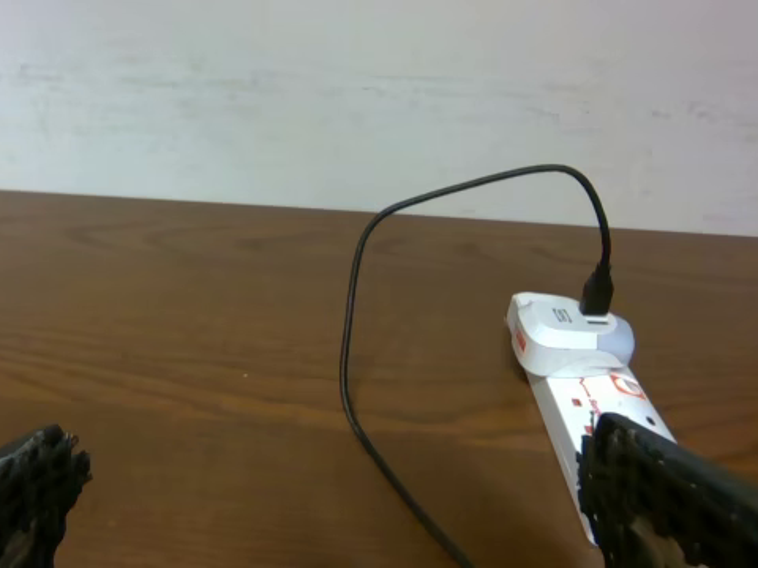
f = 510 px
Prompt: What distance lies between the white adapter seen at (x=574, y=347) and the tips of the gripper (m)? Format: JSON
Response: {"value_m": 0.284}

